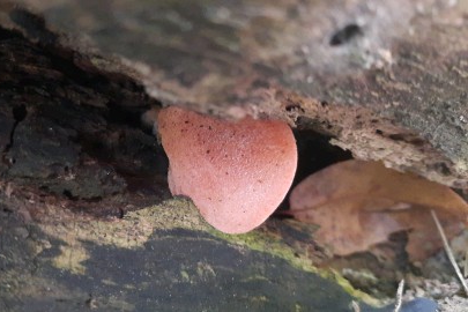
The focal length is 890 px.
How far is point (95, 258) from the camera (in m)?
0.34
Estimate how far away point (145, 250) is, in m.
0.36
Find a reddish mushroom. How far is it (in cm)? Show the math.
Pixel: (228, 165)
Edge pixels: (158, 130), (286, 193)
Size in the image = sqrt((286 - 158)^2 + (193 - 130)^2) = 143 px
True size: about 5.5 cm
Depth = focal length * true size / size in the image = 890 * 5.5 / 143 = 34.2 cm
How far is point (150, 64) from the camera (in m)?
0.25
